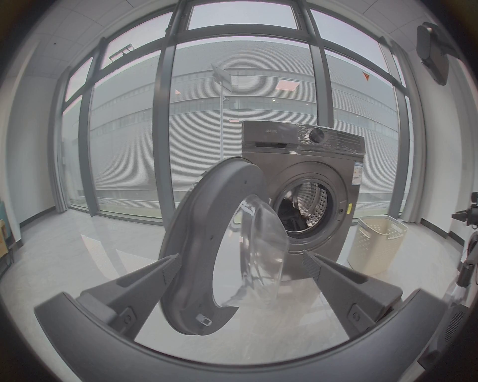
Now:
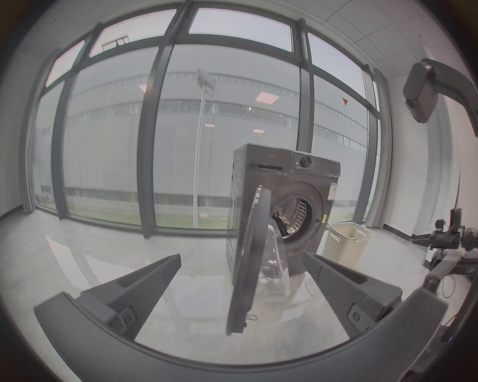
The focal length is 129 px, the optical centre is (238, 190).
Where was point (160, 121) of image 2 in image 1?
[174, 120]
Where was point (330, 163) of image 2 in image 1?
[350, 137]
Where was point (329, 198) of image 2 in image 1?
[354, 182]
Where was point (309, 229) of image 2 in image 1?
[330, 221]
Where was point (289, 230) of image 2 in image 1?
[310, 224]
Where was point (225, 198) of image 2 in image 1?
hidden
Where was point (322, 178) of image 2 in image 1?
[342, 156]
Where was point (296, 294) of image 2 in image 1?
[316, 299]
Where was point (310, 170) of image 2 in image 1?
[324, 146]
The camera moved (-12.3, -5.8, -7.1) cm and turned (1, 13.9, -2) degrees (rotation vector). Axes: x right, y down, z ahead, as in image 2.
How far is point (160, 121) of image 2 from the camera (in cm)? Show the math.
Same point in image 1: (174, 120)
Lens distortion: too large to triangulate
Estimated depth ~ 95.9 cm
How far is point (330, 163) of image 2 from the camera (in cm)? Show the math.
Same point in image 1: (350, 137)
Lens distortion: too large to triangulate
Estimated depth ~ 61.2 cm
